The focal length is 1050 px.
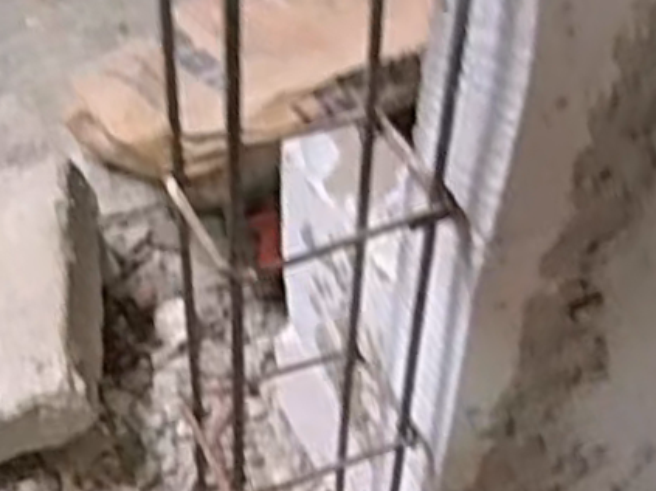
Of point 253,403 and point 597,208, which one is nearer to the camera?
point 597,208

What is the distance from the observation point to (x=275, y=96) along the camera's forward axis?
96.9cm

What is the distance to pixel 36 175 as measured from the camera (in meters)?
1.01

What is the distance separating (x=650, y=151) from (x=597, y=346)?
0.402ft

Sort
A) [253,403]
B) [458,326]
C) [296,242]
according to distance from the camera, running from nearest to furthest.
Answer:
[458,326], [296,242], [253,403]

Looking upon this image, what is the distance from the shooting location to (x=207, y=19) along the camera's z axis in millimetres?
1145

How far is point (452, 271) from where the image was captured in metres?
0.51

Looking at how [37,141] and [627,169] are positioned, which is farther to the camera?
[37,141]

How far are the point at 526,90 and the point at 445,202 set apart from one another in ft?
0.24

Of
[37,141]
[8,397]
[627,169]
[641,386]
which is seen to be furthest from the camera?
[37,141]

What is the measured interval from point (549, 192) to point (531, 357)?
0.10 m

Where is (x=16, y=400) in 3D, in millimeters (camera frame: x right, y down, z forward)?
(-255, 127, 839)

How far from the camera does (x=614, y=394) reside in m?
0.58

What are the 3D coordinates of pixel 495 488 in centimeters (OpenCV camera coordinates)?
(9.5, 14.0, 62.3)

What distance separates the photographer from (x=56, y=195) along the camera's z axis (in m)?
0.98

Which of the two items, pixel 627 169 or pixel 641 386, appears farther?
pixel 641 386

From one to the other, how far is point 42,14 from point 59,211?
1.972 ft

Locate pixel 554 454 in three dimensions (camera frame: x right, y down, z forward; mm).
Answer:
(125, 117, 608)

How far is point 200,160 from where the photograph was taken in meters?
0.95

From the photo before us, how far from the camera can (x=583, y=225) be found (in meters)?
0.49

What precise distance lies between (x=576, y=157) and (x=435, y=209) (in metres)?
0.06

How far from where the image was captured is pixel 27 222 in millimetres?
976

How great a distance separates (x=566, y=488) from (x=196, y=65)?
2.075 feet
